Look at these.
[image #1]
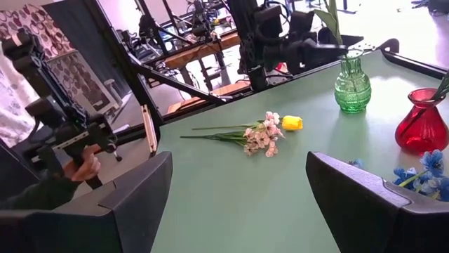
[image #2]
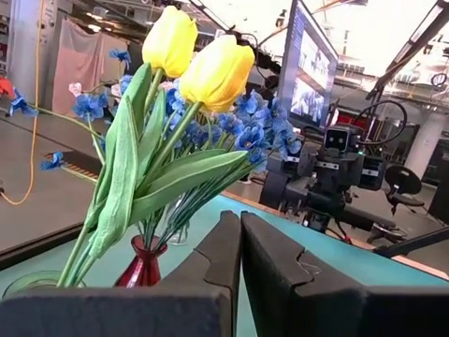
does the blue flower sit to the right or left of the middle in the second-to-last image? right
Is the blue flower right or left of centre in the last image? left
